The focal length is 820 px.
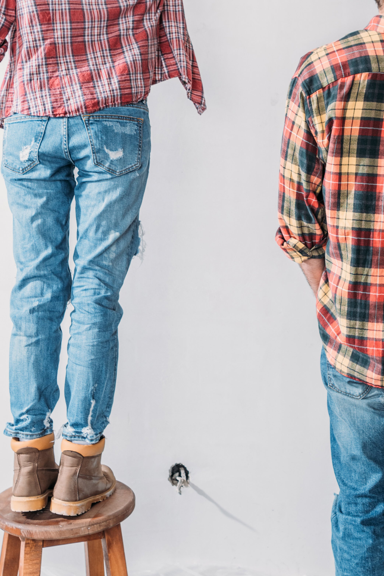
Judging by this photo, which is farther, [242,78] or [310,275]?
[242,78]

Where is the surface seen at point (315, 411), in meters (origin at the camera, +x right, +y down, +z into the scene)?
(0.30, 0.30, 2.05)

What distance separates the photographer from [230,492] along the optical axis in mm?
2100

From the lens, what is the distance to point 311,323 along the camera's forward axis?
2.01 m

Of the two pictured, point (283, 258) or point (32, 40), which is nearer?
point (32, 40)

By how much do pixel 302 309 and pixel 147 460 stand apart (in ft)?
1.74

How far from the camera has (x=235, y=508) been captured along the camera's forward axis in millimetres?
2109

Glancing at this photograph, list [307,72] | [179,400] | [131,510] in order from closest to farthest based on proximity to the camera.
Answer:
[307,72] → [131,510] → [179,400]

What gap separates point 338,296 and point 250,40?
724 millimetres

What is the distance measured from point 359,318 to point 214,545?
890mm

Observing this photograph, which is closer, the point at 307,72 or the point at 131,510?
the point at 307,72

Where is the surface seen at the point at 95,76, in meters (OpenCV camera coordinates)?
(-0.18, -0.40, 1.56)

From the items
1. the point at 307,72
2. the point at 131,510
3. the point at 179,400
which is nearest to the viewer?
the point at 307,72

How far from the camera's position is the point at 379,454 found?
157 cm

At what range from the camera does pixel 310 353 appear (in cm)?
202

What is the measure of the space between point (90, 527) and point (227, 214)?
2.48ft

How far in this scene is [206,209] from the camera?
1981 millimetres

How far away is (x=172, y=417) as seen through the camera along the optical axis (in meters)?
2.08

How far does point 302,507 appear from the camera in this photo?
2.09m

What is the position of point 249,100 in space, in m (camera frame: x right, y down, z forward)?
(0.14, -0.45, 1.92)

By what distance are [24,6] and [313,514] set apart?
1.36 metres

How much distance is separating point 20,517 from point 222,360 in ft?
1.97

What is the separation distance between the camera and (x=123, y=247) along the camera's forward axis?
1.62m
